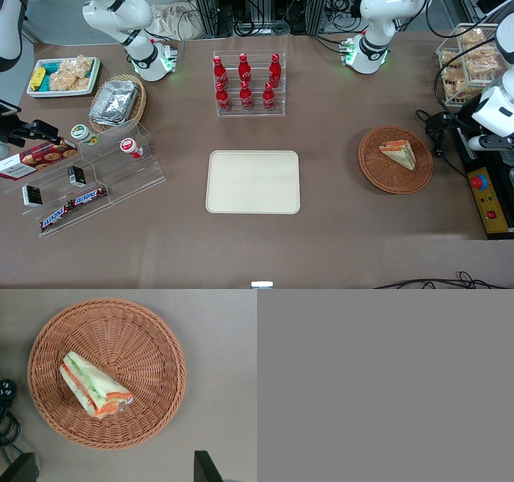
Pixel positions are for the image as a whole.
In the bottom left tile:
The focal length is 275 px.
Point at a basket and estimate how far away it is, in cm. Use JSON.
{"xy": [152, 351], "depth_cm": 55.5}
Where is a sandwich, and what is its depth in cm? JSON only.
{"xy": [95, 385], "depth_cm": 47.0}
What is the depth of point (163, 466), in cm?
61.0
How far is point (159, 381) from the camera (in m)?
0.56
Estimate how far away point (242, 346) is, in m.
0.57
